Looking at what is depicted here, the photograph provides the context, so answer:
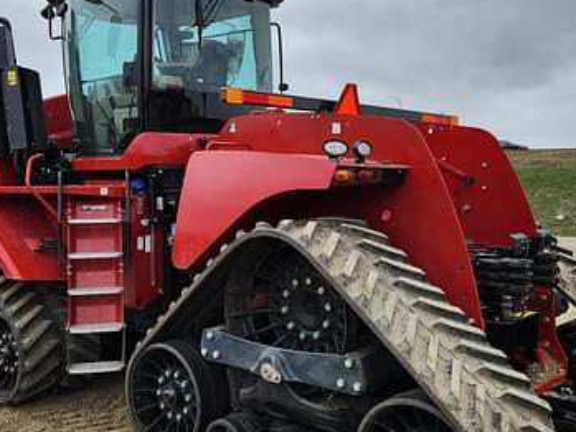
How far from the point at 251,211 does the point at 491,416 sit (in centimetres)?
171

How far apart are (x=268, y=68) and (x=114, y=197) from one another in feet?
6.10

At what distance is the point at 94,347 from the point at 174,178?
1.50 metres

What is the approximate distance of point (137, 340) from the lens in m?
6.08

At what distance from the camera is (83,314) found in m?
5.24

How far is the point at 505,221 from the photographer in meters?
5.01

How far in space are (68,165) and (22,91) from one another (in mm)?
709

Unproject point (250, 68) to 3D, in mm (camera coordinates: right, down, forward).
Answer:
(-316, -1220, 6194)

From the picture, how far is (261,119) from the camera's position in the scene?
4650 mm

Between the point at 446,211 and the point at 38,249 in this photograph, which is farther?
the point at 38,249

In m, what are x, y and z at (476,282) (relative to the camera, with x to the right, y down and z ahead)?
(0.99, 0.35, 3.97)

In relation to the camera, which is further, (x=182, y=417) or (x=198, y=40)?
(x=198, y=40)

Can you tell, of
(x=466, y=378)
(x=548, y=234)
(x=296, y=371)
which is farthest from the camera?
(x=548, y=234)

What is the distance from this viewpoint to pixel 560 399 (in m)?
4.97

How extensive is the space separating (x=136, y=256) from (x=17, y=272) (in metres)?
1.01

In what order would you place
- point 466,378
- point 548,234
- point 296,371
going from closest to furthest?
1. point 466,378
2. point 296,371
3. point 548,234

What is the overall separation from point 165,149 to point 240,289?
152 cm

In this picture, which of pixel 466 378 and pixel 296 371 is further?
pixel 296 371

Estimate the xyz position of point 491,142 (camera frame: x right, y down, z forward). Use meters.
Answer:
(1.34, -0.48, 4.98)

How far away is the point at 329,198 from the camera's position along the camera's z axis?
432 centimetres

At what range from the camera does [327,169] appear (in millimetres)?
3636

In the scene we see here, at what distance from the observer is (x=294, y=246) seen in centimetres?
370

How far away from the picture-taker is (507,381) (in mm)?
3225
